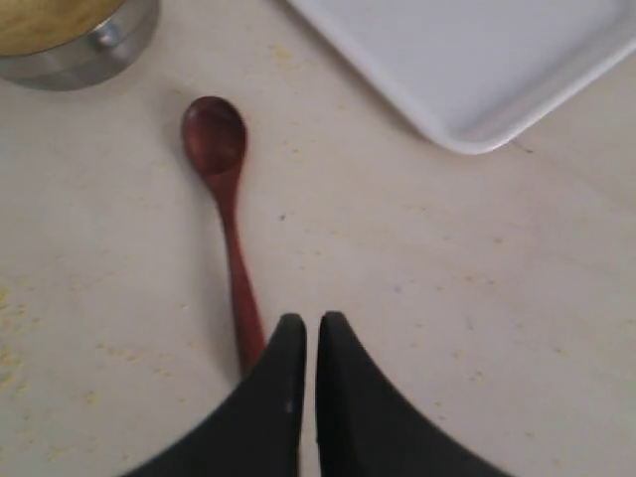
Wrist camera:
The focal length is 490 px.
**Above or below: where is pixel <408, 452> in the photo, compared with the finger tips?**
below

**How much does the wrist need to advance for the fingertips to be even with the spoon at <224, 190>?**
about 17.5 cm

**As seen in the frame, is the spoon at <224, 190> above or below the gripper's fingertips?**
above

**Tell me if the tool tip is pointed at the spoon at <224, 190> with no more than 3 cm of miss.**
no

